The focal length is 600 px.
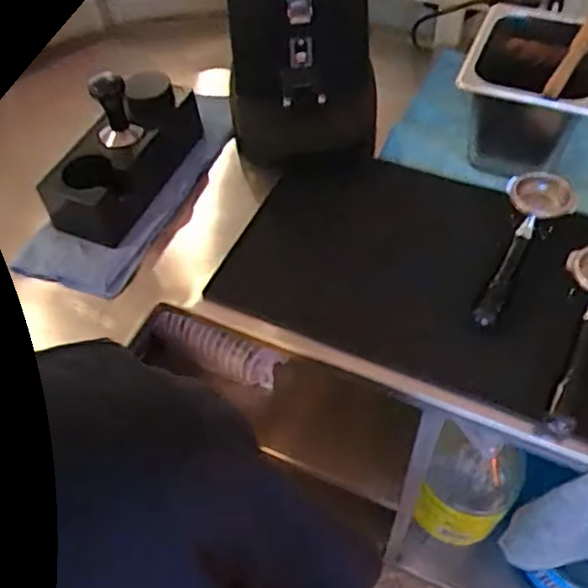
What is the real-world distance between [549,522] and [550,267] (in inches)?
11.62

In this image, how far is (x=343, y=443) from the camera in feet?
3.534

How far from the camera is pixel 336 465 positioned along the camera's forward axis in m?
1.085

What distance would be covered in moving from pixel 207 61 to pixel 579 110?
0.556m

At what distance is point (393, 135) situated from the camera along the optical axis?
835 mm

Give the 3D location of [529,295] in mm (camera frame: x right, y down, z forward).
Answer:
(261, 1, 660)

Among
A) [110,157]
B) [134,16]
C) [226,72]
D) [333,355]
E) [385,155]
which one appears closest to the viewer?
[333,355]

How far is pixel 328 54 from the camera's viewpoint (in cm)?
75.0

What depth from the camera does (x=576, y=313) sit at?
65.1cm

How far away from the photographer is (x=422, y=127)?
818 mm

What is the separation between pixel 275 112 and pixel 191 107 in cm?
14.0

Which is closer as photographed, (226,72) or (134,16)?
(226,72)

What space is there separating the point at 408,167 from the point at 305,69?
19.2 centimetres

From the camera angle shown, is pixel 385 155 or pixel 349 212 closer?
pixel 349 212

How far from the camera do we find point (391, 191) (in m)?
0.808

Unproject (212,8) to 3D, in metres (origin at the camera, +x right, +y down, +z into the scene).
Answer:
(-0.138, -0.484, 1.011)

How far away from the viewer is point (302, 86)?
81.4 cm

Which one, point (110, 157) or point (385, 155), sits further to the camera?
point (385, 155)

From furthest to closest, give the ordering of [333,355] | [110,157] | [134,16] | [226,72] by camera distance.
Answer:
1. [134,16]
2. [226,72]
3. [110,157]
4. [333,355]

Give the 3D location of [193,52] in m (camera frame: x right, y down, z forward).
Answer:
(-0.160, -0.386, 0.951)

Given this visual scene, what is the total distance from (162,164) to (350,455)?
24.26 inches

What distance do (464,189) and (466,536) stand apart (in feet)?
2.311

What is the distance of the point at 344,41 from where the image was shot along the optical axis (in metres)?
0.740
